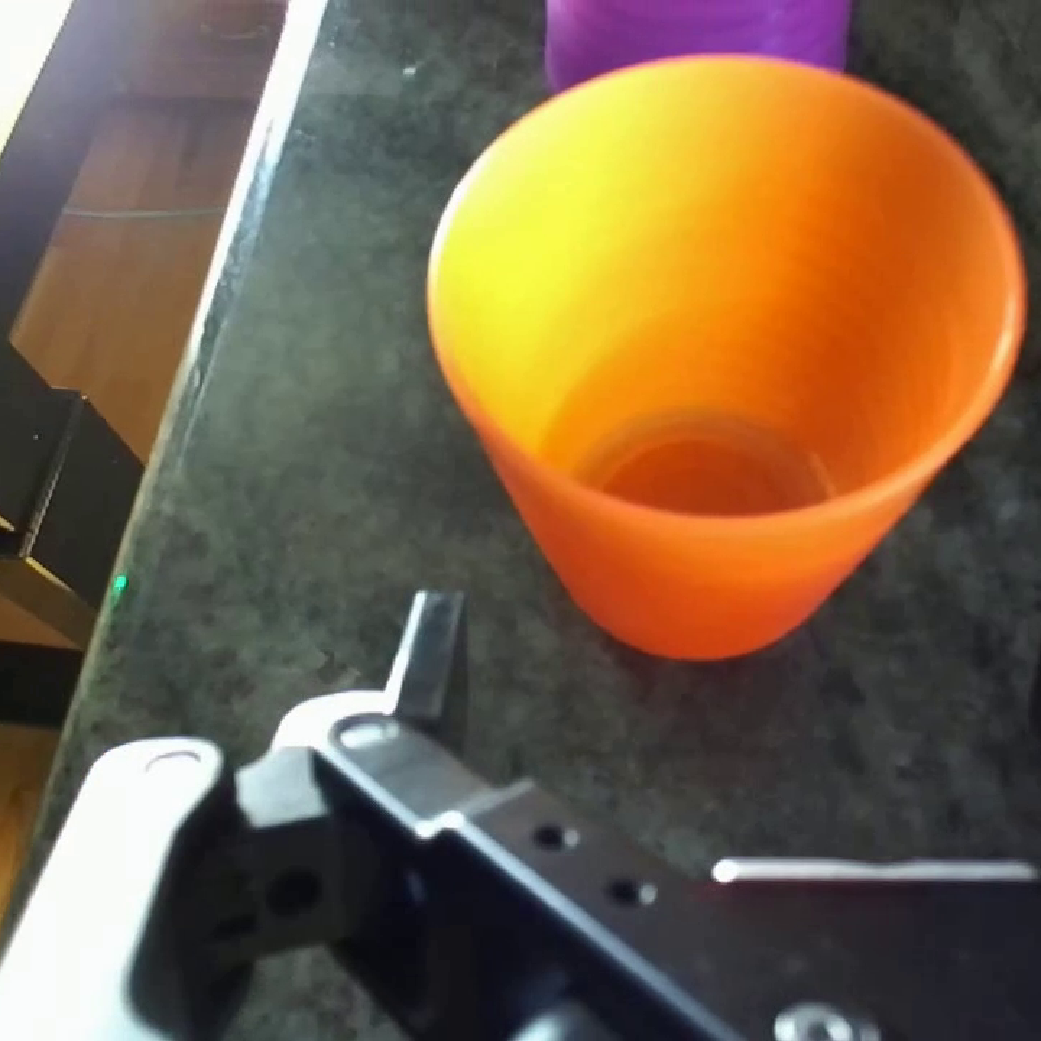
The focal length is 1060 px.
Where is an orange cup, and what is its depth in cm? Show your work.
Location: (701, 579)
Edges: (492, 463), (920, 114)
Span in the image = √((920 − 492)² + (463 − 114)²) = 552 px
Actual span ≈ 7.7 cm
Distance from the camera = focal length × actual span / span in the image = 1060 × 7.7 / 552 = 14.8 cm
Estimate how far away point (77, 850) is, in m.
0.096
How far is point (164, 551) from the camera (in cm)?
22.3
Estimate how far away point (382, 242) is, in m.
0.254
